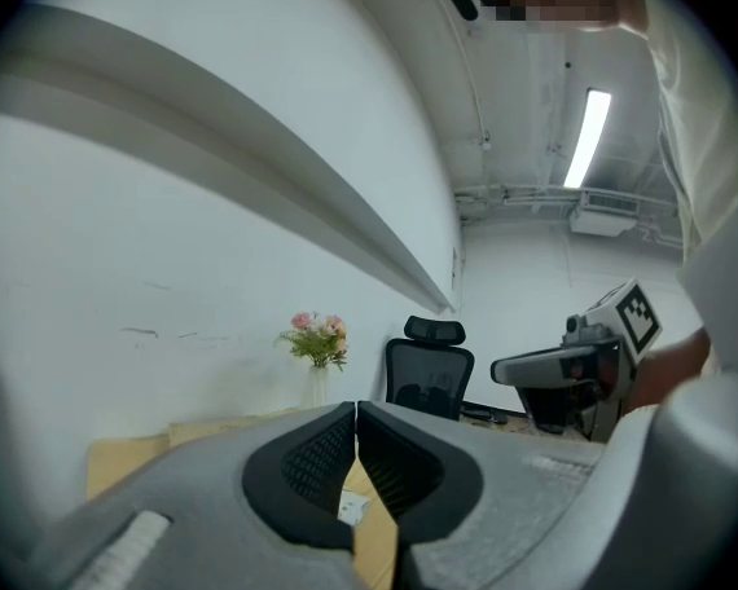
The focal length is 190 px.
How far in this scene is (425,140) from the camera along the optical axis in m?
1.390

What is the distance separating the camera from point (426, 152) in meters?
1.396

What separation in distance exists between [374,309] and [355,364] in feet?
1.014

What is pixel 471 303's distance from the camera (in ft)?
10.021

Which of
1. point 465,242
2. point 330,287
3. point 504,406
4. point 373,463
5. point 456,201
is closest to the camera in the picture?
point 373,463

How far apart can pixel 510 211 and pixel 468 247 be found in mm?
1041

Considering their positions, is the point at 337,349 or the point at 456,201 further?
the point at 456,201

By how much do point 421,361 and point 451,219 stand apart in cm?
199.9

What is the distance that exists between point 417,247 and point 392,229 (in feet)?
1.126

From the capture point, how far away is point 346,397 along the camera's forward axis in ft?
2.805

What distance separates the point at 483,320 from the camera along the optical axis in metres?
2.888

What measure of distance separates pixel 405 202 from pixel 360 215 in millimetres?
355

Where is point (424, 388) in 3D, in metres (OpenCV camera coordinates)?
(0.322, 0.539, 1.036)

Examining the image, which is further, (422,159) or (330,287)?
(422,159)

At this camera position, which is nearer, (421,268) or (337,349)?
(337,349)

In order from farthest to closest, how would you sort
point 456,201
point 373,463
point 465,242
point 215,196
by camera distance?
point 465,242
point 456,201
point 215,196
point 373,463

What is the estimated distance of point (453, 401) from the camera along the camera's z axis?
98.3cm

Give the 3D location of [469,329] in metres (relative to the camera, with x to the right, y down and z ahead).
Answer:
(1.635, 0.543, 2.964)

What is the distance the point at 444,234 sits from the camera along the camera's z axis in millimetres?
1936

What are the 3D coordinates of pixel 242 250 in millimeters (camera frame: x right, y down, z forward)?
(-328, -121, 451)

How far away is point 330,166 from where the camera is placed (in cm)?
48.5

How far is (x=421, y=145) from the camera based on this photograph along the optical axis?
1.266m

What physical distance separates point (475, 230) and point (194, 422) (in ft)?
13.566
